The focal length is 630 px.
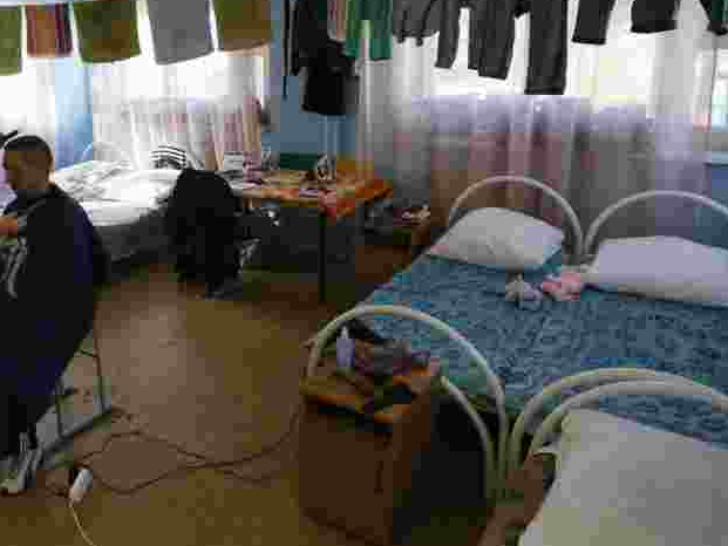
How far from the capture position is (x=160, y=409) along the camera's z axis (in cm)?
298

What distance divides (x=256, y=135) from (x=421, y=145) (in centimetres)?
155

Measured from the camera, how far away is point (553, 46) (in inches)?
114

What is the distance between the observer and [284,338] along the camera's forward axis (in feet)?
12.4

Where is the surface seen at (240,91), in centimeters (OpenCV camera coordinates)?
(-104, -153, 519)

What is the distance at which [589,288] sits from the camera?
3317 millimetres

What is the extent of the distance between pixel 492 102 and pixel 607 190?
889 mm

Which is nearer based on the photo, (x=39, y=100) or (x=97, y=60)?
(x=97, y=60)

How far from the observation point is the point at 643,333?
9.36 feet

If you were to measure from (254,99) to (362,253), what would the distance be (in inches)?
71.5

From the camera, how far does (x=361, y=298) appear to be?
4199mm

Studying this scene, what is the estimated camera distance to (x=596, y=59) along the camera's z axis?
379 cm

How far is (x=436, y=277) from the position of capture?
11.3ft

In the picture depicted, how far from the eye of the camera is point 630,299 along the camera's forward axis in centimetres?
317

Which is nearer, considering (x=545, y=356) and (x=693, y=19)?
(x=545, y=356)

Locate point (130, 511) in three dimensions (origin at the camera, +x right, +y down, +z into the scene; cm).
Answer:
(-87, 88, 231)

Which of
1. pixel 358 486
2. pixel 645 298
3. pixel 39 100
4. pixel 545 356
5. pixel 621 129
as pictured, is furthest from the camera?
pixel 39 100

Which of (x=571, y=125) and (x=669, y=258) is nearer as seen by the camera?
(x=669, y=258)

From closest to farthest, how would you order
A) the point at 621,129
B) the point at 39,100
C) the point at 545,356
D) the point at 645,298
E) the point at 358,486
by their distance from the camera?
the point at 358,486 < the point at 545,356 < the point at 645,298 < the point at 621,129 < the point at 39,100

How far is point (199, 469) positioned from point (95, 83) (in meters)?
4.68

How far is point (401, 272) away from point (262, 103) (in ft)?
8.07

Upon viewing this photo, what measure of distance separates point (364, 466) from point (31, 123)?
500 cm

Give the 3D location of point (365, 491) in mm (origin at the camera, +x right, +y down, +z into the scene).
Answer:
(-3, 728, 2160)
